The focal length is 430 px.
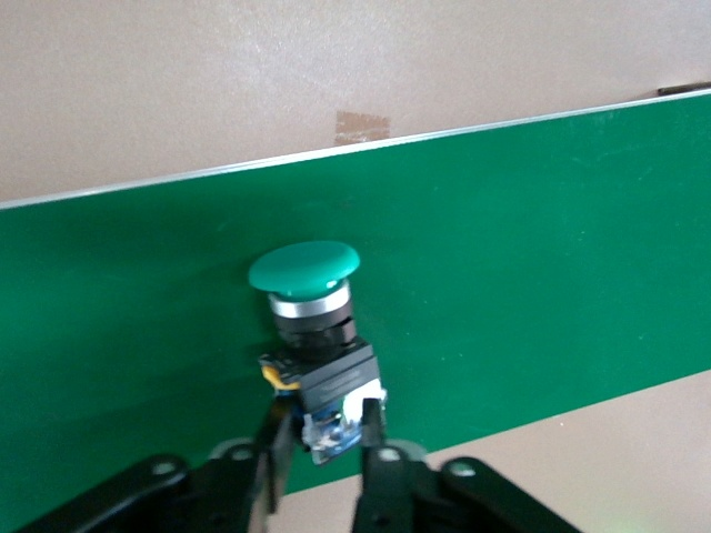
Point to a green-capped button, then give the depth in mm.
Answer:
[314, 355], 152 mm

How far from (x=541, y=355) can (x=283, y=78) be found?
0.610 feet

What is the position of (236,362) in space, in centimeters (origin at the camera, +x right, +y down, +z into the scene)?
(-5.0, 3.8, 17.4)

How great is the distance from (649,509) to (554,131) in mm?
385

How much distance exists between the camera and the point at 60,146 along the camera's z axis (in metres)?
0.199

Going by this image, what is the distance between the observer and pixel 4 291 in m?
0.148

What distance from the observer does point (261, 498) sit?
4.29 inches

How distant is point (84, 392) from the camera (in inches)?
6.47

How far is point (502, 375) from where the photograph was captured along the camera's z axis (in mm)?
206

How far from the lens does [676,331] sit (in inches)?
8.80

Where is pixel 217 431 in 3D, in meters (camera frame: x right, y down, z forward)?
(-0.060, 0.069, 0.181)

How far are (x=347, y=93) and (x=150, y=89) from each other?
9.4 centimetres

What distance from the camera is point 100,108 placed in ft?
0.650

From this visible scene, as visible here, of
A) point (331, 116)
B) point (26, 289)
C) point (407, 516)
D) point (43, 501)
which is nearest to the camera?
point (407, 516)

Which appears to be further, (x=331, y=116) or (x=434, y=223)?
(x=331, y=116)

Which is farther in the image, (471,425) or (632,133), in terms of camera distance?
(471,425)

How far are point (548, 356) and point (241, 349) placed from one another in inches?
5.70

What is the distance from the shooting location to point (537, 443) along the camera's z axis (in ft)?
1.067
